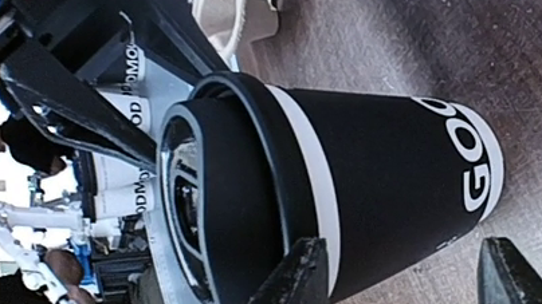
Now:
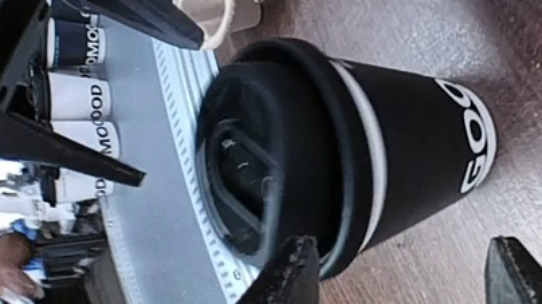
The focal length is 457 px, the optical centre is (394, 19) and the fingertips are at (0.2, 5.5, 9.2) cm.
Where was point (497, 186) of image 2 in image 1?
[517, 206]
